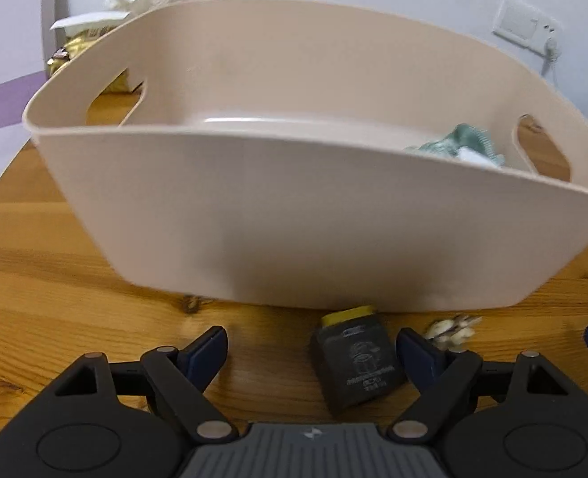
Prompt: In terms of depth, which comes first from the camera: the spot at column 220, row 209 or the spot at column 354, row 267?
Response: the spot at column 220, row 209

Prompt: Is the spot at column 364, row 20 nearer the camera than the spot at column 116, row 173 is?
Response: no

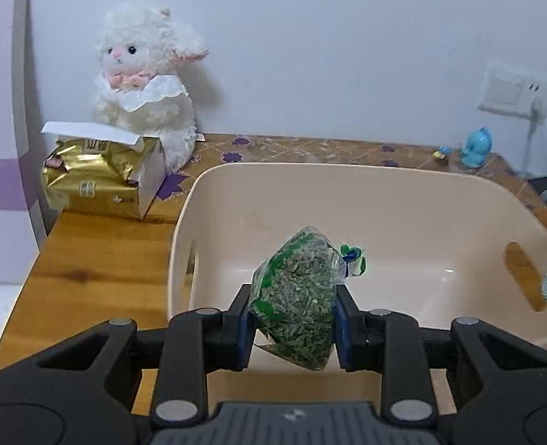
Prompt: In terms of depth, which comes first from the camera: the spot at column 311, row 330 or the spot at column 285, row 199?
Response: the spot at column 311, row 330

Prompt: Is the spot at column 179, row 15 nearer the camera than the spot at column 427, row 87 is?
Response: yes

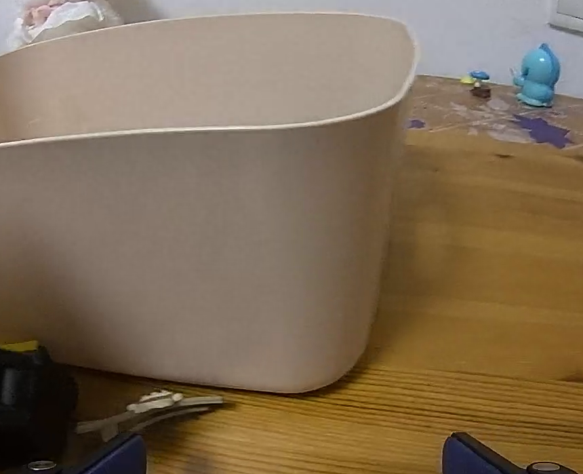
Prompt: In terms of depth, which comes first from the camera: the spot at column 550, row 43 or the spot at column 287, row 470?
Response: the spot at column 287, row 470

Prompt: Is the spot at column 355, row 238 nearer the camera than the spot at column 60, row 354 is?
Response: yes

